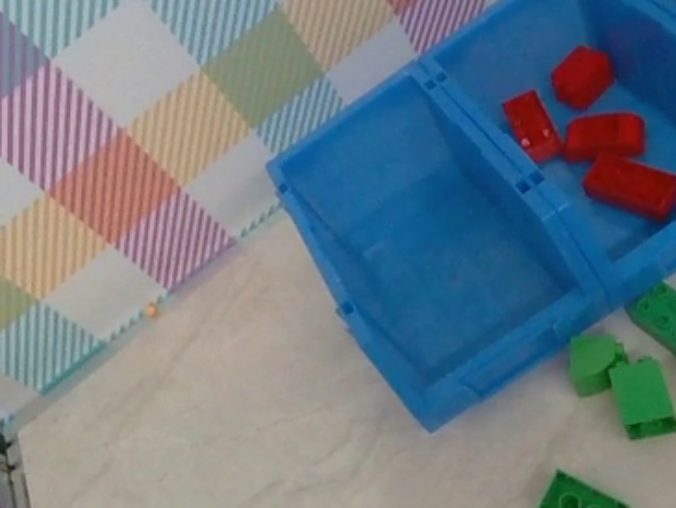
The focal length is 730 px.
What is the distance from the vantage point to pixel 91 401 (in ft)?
2.352

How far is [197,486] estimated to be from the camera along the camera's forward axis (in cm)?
61.0

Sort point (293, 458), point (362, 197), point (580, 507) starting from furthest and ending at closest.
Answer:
point (362, 197)
point (293, 458)
point (580, 507)

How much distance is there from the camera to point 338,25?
664mm

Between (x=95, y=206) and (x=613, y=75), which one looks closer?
(x=613, y=75)

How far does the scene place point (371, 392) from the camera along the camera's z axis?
1.913 feet

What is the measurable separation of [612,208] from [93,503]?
1.660 feet

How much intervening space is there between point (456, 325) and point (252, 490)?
20.8 cm

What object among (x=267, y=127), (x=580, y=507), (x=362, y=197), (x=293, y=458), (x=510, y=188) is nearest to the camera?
(x=580, y=507)

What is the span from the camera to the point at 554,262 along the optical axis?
506 mm

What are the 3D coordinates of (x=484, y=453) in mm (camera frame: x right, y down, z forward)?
(103, 139, 516)

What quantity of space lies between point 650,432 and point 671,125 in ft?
0.827

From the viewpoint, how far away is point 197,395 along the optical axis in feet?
2.168

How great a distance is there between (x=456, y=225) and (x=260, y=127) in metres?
0.215

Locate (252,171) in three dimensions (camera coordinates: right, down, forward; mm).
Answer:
(-85, -83, 725)

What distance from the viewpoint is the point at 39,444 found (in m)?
0.719

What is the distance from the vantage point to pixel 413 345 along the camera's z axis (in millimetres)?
582

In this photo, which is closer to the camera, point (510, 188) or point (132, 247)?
point (510, 188)

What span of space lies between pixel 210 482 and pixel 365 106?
1.096 feet

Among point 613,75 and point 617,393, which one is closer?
point 617,393

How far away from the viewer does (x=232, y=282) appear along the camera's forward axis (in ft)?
2.346

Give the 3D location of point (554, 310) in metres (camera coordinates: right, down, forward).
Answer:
(0.146, 0.038, 0.489)

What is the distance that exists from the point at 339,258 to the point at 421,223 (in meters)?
0.102
